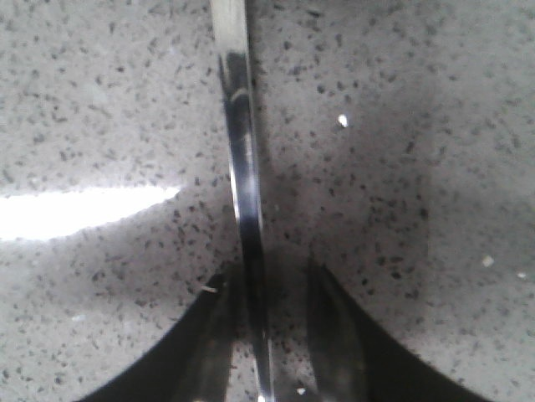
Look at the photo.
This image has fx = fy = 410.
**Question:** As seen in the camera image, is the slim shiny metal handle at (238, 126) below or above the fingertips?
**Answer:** above

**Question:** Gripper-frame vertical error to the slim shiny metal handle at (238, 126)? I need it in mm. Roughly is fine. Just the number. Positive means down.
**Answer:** -48

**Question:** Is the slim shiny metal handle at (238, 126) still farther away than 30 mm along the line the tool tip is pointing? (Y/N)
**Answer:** N

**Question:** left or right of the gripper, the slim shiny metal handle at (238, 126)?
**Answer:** left

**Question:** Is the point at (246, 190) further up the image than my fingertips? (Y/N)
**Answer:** Y

